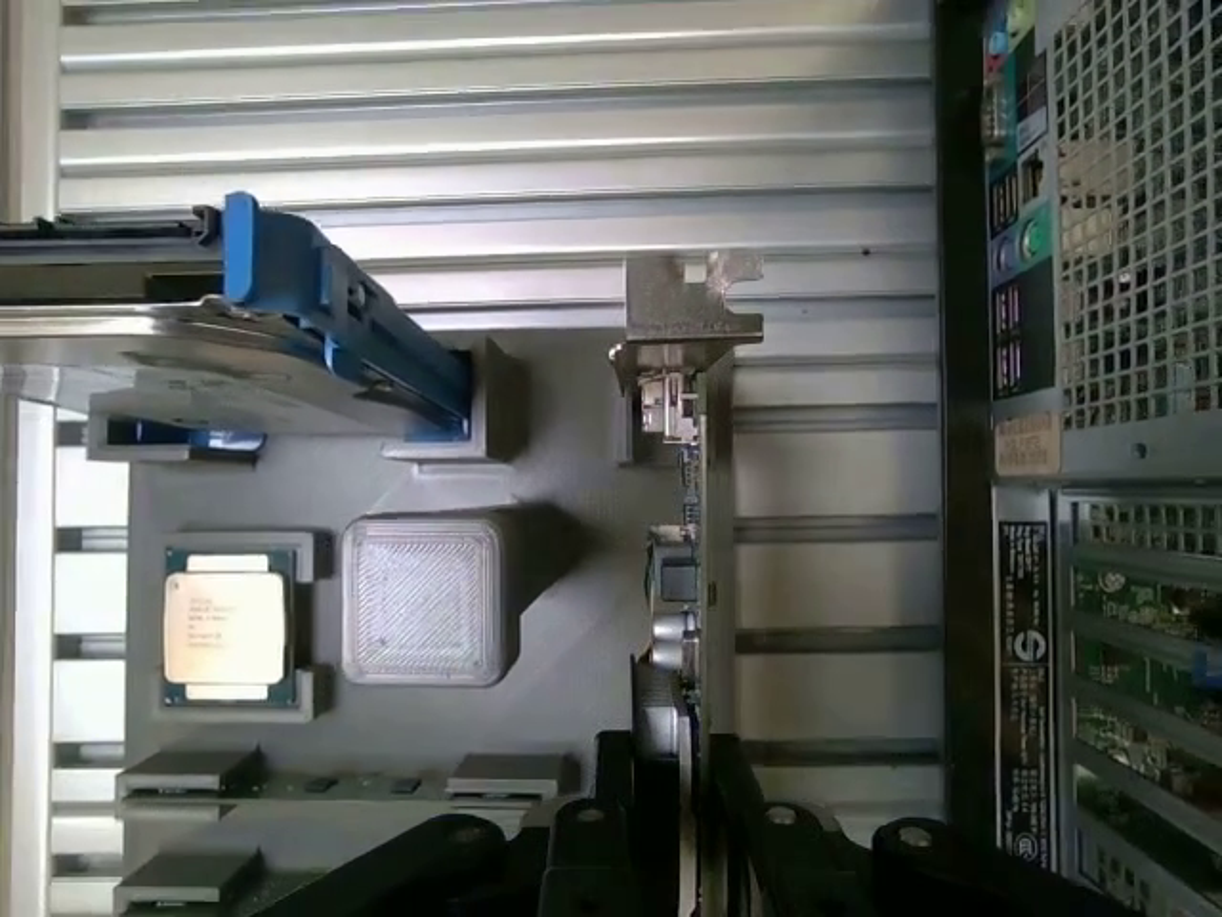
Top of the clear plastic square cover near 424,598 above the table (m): 0.15
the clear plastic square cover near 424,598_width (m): 0.03
